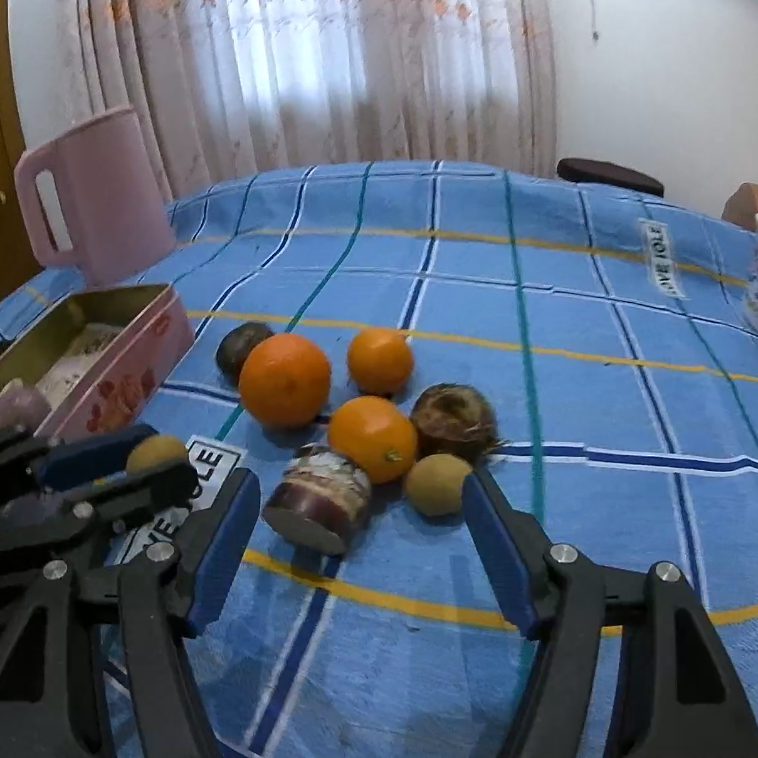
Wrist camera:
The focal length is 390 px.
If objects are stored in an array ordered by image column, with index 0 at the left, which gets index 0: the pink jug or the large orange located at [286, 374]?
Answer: the pink jug
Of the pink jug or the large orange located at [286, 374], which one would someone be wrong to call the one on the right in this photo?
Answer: the pink jug
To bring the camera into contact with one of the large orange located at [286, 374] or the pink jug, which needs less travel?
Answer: the large orange
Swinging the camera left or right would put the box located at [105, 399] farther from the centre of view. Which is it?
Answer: right
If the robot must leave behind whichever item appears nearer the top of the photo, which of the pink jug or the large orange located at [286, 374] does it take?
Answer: the large orange
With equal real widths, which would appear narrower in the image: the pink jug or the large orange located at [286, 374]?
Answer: the pink jug
